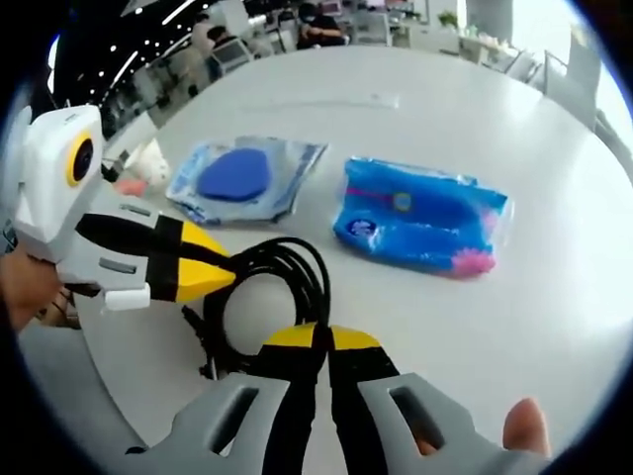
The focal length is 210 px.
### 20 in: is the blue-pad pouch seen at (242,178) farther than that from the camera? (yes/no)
No.

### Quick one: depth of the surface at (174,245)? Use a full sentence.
The surface at (174,245) appears at a camera distance of 4.8 in.

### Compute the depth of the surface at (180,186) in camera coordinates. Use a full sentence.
Along the camera's viewing axis, the surface at (180,186) is 9.2 in out.

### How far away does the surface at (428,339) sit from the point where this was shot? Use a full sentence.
The depth at the surface at (428,339) is 4.6 in.

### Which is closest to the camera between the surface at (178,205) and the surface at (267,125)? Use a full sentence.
In the depth comparison of the surface at (178,205) and the surface at (267,125), the closer one is the surface at (178,205).

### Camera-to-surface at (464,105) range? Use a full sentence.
Judging by eye, the surface at (464,105) is 9.9 in from the camera.

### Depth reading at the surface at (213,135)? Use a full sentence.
The depth of the surface at (213,135) is 12.8 in.

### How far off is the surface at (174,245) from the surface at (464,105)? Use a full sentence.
The Euclidean distance from the surface at (464,105) to the surface at (174,245) measures 17.4 in.

